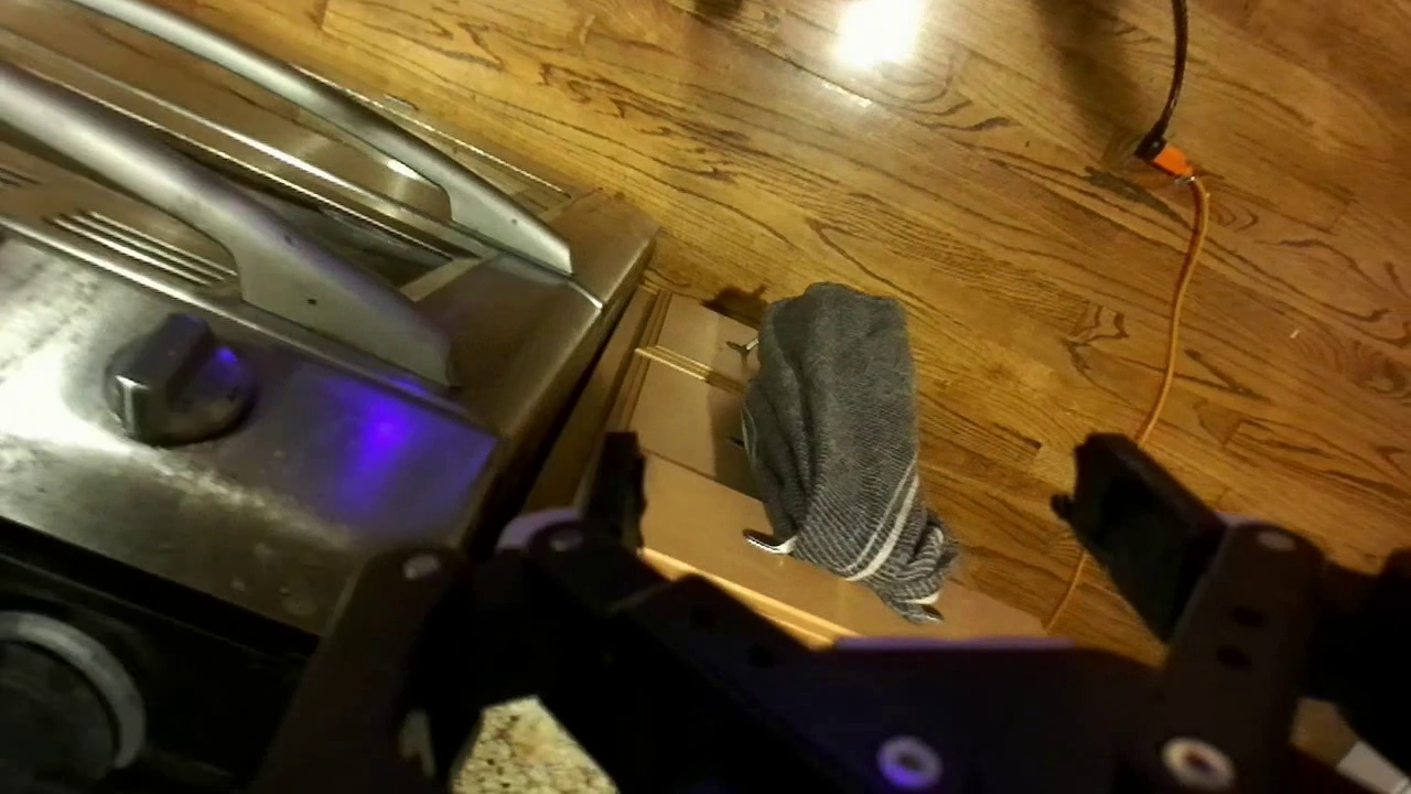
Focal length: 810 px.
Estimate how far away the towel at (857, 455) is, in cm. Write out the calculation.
Real size: about 11.4 cm
Edges: (754, 479), (918, 442)
Size in the image = sqrt((918 - 754)^2 + (479 - 442)^2) = 168 px
Distance = focal length * real size / size in the image = 810 * 11.4 / 168 = 55.0 cm
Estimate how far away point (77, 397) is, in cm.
31.3
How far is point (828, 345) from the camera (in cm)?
68.0
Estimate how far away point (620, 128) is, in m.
1.161
